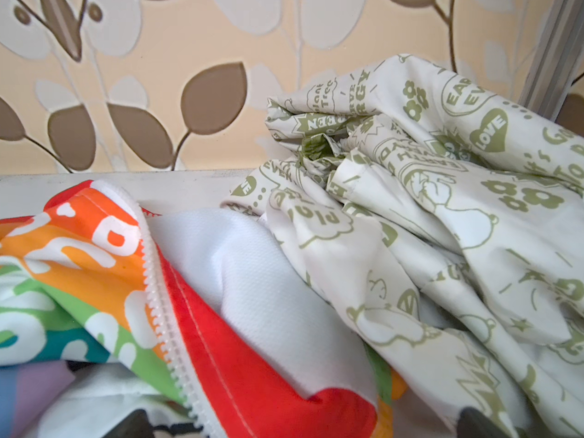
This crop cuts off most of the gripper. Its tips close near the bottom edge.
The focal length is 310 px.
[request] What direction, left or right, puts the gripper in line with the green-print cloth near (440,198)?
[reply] right
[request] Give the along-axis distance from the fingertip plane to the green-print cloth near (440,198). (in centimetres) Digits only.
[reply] 8.7
